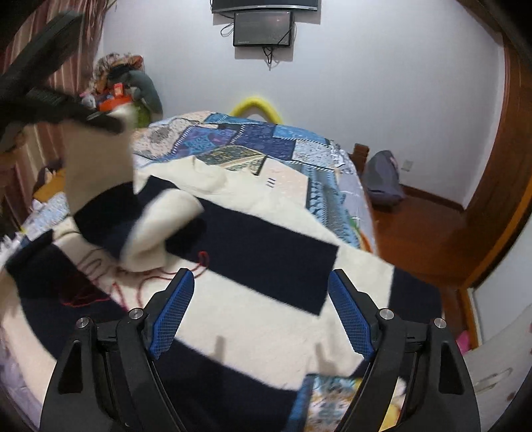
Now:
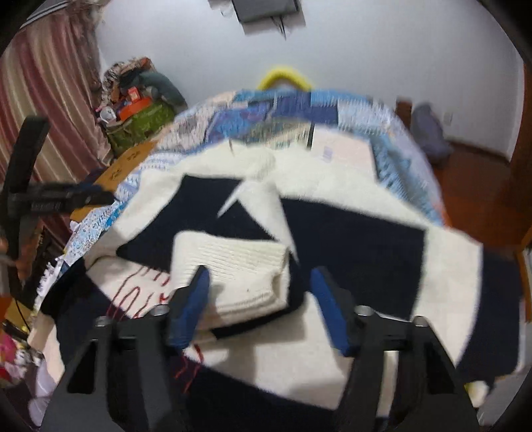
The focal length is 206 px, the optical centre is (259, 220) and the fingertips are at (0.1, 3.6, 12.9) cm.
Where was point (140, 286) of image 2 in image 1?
[102, 259]
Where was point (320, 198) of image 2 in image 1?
[255, 214]
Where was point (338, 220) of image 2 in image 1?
[265, 232]
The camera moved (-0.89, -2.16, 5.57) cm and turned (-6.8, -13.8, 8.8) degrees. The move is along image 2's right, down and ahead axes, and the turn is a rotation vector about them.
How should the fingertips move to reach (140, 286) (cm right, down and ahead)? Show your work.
Match in image 1: (102, 259)
Lens distortion: too large to triangulate
Depth by eye ≈ 17.2 cm
Right of the camera ≈ -11.9 cm
Down from the camera ≈ 6.5 cm
Offset = (right, down, depth) - fingertips = (-11.9, 6.5, 17.2) - (0.1, 3.6, 12.9) = (-12.0, 2.9, 4.3) cm
If I closed now, would that point be between the fingertips? no
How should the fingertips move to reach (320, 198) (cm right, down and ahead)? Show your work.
Match in image 1: (255, 214)
Lens distortion: too large to triangulate
Depth by eye ≈ 20.5 cm
Right of the camera ≈ 6.2 cm
Down from the camera ≈ -2.3 cm
Offset = (right, down, depth) - fingertips = (6.2, -2.3, 20.5) - (0.1, 3.6, 12.9) = (6.1, -5.9, 7.6) cm
If I closed now, would that point be between the fingertips? no
